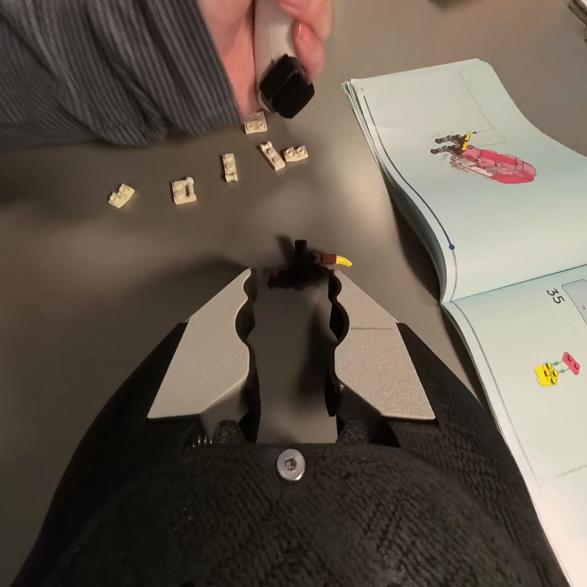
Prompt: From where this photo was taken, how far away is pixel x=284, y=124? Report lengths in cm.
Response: About 19.0 centimeters

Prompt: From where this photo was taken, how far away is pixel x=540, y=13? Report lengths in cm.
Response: About 23.1 centimeters

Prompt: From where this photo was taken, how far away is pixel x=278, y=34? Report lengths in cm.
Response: About 12.8 centimeters

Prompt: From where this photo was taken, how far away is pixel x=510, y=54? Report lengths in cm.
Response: About 21.5 centimeters

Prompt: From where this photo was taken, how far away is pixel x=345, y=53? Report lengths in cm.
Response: About 21.2 centimeters

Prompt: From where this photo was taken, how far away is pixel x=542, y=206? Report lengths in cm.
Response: About 14.7 centimeters

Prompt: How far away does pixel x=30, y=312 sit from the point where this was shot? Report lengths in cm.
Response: About 14.5 centimeters

